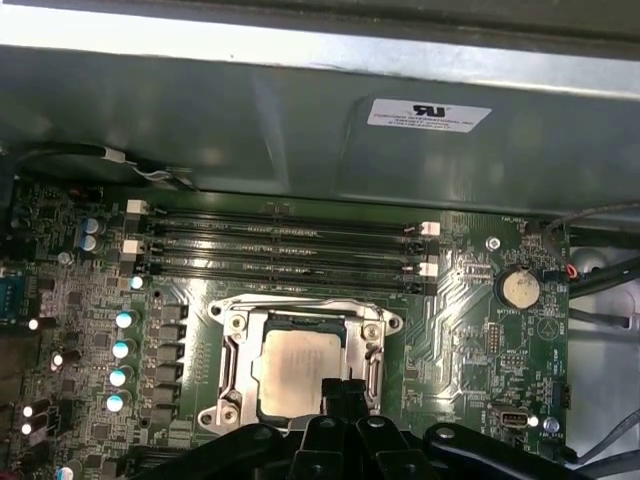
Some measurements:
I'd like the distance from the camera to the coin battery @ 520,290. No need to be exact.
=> 21 centimetres
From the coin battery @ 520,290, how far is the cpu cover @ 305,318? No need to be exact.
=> 11 centimetres
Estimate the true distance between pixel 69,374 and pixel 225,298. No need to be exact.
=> 9 centimetres
